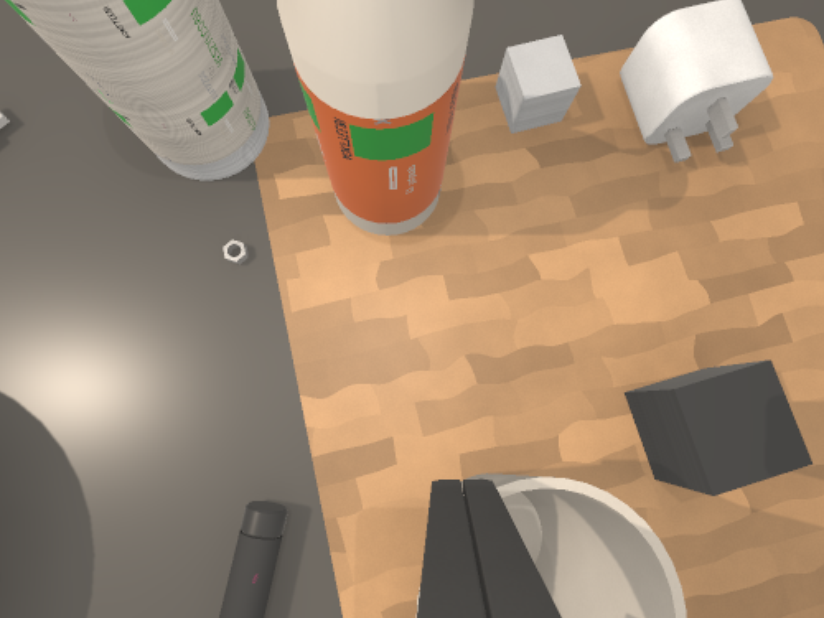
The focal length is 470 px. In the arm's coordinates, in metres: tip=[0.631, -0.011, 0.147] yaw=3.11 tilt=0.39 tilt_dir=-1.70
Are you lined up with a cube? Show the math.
Cube: pixel (719, 427)
Where the gripper would land: (434, 450)
Gap right in the image: about 0.106 m
Gap up in the image: about 0.010 m
Image right, in the arm's axes = (cos(yaw), sin(yaw)) = (cos(3.11), sin(3.11)) = (-1.000, 0.032)
Image up, in the arm's axes = (-sin(yaw), cos(yaw)) = (-0.032, -1.000)
Move = gap right * image right + gap up * image up = 0.106 * (-1.000, 0.032) + 0.010 * (-0.032, -1.000) = (-0.106, -0.007) m
Goal = tip + move = (0.631, -0.011) + (-0.106, -0.007) = (0.525, -0.018) m
Length of the move = sqrt((-0.106)^2 + (-0.007)^2) = 0.106 m
Lined up (within 0.02 m)? 0.106 >= 0.02, so no
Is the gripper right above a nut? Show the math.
Nut: pixel (233, 246)
Where the gripper would land: (434, 450)
Gap right in the image: about -0.094 m
Gap up in the image: about 0.096 m
Image right, in the arm's axes = (cos(yaw), sin(yaw)) = (cos(3.11), sin(3.11)) = (-1.000, 0.032)
Image up, in the arm's axes = (-sin(yaw), cos(yaw)) = (-0.032, -1.000)
Move = gap right * image right + gap up * image up = -0.094 * (-1.000, 0.032) + 0.096 * (-0.032, -1.000) = (0.091, -0.099) m
Goal = tip + move = (0.631, -0.011) + (0.091, -0.099) = (0.722, -0.110) m
Length of the move = sqrt(0.091^2 + (-0.099)^2) = 0.134 m
Lined up (within 0.02 m)? 0.134 >= 0.02, so no
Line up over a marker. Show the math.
Marker: pixel (243, 612)
Where the gripper would land: (434, 450)
Gap right in the image: about -0.077 m
Gap up in the image: about -0.059 m
Image right, in the arm's axes = (cos(yaw), sin(yaw)) = (cos(3.11), sin(3.11)) = (-1.000, 0.032)
Image up, in the arm's axes = (-sin(yaw), cos(yaw)) = (-0.032, -1.000)
Move = gap right * image right + gap up * image up = -0.077 * (-1.000, 0.032) + (-0.059) * (-0.032, -1.000) = (0.079, 0.057) m
Goal = tip + move = (0.631, -0.011) + (0.079, 0.057) = (0.710, 0.046) m
Length of the move = sqrt(0.079^2 + 0.057^2) = 0.097 m
Lined up to begin with (within 0.02 m)? 0.097 >= 0.02, so no
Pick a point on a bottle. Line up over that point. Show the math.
Bottle: pixel (379, 65)
Where the gripper would land: (434, 450)
Gap right in the image: about -0.019 m
Gap up in the image: about 0.103 m
Image right, in the arm's axes = (cos(yaw), sin(yaw)) = (cos(3.11), sin(3.11)) = (-1.000, 0.032)
Image up, in the arm's axes = (-sin(yaw), cos(yaw)) = (-0.032, -1.000)
Move = gap right * image right + gap up * image up = -0.019 * (-1.000, 0.032) + 0.103 * (-0.032, -1.000) = (0.016, -0.104) m
Goal = tip + move = (0.631, -0.011) + (0.016, -0.104) = (0.647, -0.115) m
Length of the move = sqrt(0.016^2 + (-0.104)^2) = 0.105 m
Lined up to begin with (within 0.02 m)? 0.105 >= 0.02, so no
